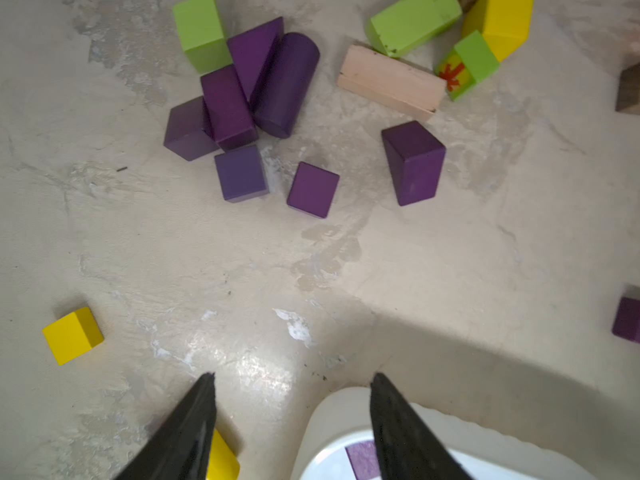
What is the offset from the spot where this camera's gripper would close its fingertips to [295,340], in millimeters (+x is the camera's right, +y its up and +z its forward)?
(-11, -27, 119)

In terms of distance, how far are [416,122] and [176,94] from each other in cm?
18.8

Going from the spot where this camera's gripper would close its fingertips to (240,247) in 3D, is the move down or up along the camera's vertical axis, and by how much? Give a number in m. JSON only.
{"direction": "up", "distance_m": 0.043}

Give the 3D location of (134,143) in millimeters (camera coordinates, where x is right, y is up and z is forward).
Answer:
(-148, 72, 198)

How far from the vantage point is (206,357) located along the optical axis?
21.0 centimetres

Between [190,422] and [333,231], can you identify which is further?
[333,231]

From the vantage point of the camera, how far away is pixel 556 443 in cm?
23.7

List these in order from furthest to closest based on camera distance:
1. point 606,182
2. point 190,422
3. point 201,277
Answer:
point 606,182 > point 201,277 > point 190,422

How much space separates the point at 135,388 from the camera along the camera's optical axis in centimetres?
20.7

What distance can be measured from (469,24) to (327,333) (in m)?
0.240

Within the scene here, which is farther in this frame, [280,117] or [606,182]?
[606,182]

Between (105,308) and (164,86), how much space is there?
0.173m

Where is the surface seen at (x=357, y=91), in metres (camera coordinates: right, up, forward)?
(0.027, 0.106, 0.206)

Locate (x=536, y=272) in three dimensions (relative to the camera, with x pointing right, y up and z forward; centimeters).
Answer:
(16.7, -2.3, 22.8)

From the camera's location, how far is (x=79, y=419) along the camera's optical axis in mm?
205

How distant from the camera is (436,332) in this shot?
8.83 inches

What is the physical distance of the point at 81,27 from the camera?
0.190m

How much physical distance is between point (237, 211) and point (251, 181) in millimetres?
39

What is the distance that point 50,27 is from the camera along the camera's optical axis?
0.188 meters

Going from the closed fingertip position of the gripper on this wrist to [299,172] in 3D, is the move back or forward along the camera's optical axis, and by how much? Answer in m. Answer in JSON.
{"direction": "forward", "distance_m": 0.084}

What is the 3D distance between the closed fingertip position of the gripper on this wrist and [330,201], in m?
0.115

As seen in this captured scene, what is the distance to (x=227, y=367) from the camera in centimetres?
21.2

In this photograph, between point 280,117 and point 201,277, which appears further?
point 201,277

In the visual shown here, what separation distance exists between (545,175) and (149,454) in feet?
0.935

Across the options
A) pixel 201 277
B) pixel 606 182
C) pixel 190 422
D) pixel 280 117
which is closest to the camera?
pixel 190 422

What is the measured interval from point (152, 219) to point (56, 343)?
11.2cm

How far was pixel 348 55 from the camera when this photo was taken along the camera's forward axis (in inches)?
7.63
